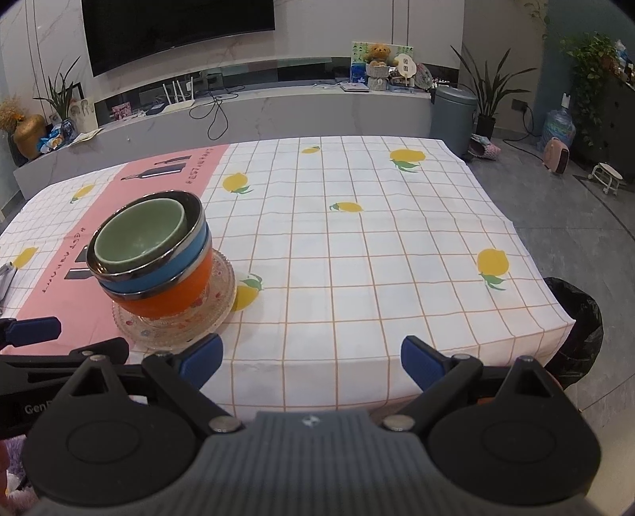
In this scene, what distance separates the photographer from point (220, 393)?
0.833ft

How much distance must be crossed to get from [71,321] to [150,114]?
1.618 metres

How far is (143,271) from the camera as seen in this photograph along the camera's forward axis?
0.211 meters

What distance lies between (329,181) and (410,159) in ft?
0.662

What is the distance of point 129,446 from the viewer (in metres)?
0.042

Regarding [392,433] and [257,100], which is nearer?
[392,433]

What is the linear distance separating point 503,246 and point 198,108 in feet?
5.193

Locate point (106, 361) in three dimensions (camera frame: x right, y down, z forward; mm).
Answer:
(-64, 29, 73)

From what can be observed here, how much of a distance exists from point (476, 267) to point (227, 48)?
1.773 m

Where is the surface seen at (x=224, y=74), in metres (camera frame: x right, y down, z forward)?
(-0.538, -1.179, 1.486)

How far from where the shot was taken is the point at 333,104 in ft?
4.716

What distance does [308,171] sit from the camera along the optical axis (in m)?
0.533

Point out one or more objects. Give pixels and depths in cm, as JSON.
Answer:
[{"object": "grey bin", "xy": [455, 115], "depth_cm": 126.8}, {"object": "wall-mounted television", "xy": [178, 31], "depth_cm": 114.1}]

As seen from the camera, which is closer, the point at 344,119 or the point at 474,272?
the point at 474,272

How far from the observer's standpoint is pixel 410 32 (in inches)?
50.97

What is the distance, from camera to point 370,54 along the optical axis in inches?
54.30

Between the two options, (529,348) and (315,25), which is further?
(315,25)

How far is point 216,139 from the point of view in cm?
151.5
